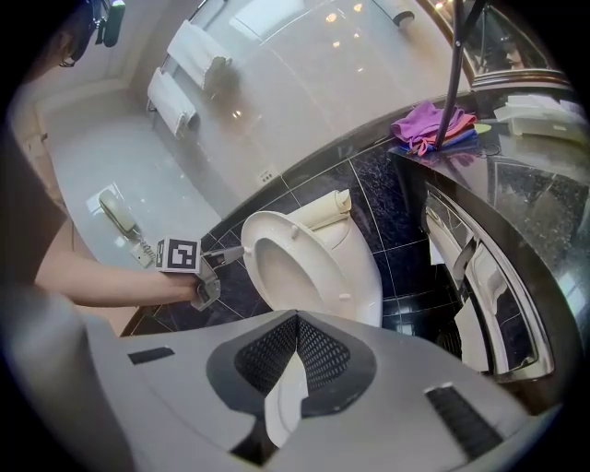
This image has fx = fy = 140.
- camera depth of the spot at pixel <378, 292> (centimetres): 46.4
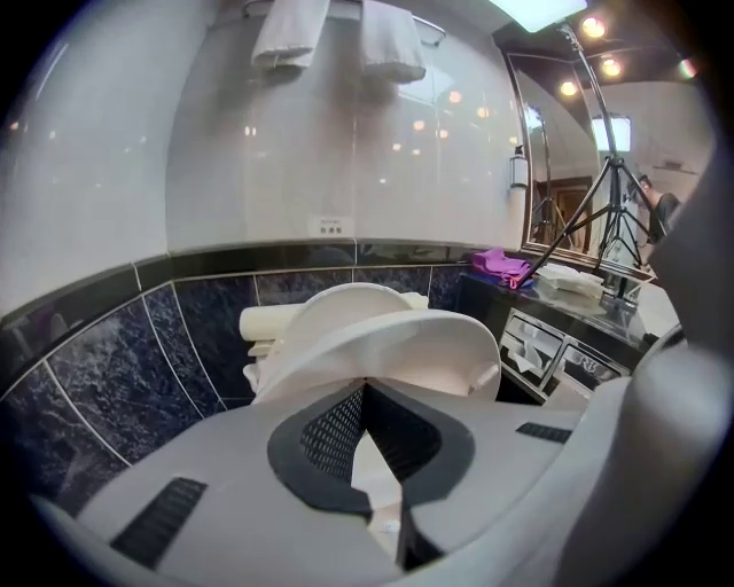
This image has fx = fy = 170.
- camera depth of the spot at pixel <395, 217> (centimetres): 40.4
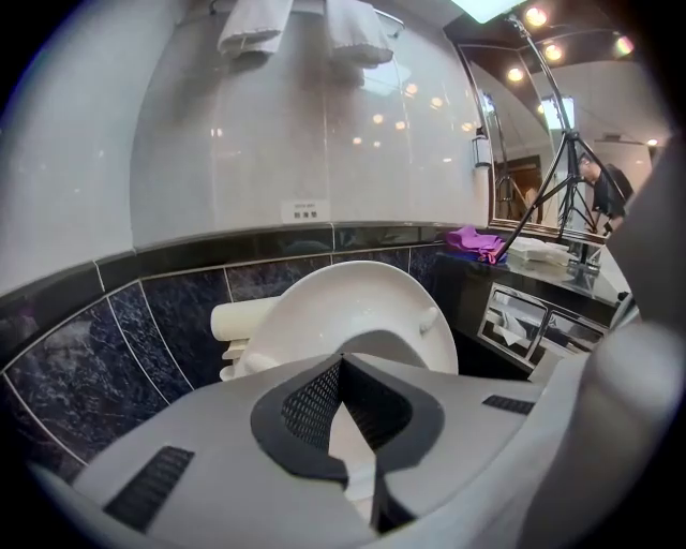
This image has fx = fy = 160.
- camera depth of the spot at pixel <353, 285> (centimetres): 18.2
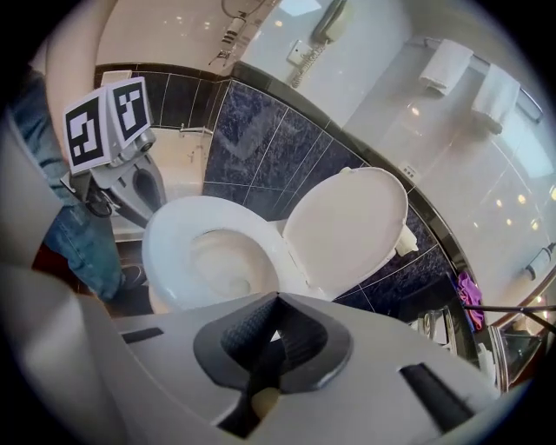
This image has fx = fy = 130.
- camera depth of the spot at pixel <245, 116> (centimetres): 38.1
